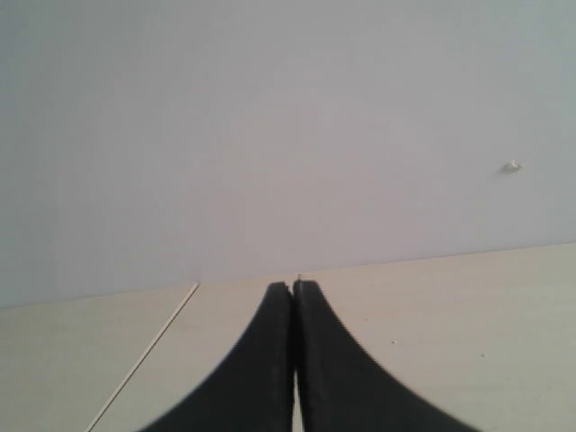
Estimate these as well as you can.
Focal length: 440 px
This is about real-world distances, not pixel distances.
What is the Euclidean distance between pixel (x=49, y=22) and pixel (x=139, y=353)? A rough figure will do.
48 cm

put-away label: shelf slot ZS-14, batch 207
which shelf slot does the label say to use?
The label says to use shelf slot ZS-14.

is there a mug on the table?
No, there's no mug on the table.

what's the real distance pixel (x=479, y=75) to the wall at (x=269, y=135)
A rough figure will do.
29 cm

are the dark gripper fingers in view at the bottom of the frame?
yes, bottom centre

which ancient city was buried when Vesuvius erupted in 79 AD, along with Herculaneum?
Pompeii was buried in that eruption.

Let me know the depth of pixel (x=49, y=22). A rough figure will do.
63 cm

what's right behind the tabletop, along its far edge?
a plain pale wall

